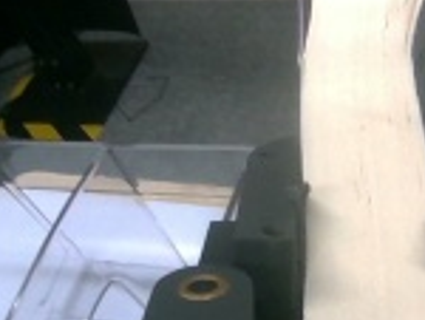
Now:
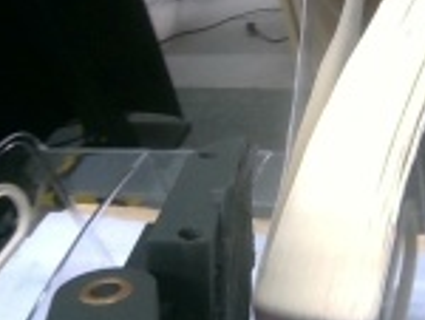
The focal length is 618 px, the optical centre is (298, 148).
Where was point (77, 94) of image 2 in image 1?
[22, 15]
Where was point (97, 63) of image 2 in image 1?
out of view
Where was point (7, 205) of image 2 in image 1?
out of view
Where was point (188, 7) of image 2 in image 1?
out of view
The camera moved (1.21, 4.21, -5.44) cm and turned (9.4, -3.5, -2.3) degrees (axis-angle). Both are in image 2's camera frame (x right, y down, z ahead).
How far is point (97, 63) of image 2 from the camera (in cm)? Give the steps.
In image 1: out of view, so can't triangulate
Estimated depth: about 149.3 cm
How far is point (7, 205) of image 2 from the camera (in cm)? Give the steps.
In image 1: out of view, so can't triangulate
Estimated depth: about 36.1 cm
